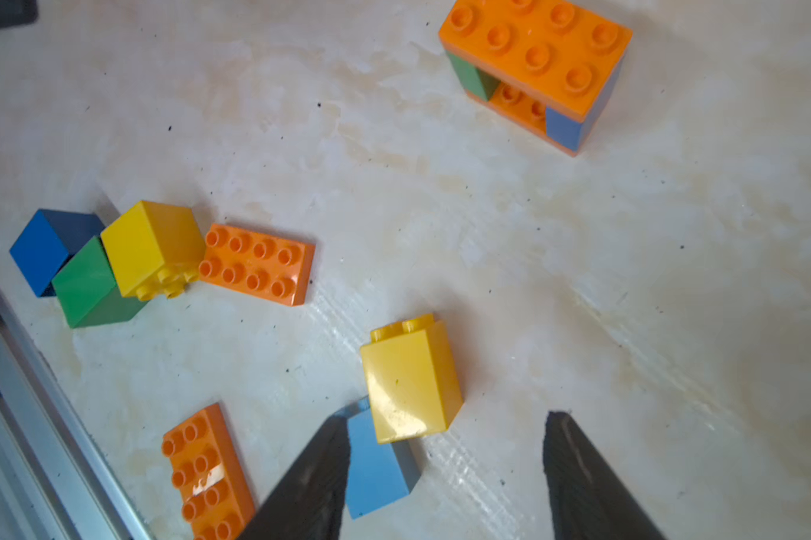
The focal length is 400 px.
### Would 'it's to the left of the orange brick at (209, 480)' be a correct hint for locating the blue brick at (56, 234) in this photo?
Yes.

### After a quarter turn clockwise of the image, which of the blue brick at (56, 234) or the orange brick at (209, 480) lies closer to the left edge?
The orange brick.

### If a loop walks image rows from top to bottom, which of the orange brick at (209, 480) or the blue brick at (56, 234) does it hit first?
The blue brick.

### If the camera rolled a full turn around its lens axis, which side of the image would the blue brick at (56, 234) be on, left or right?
Left.

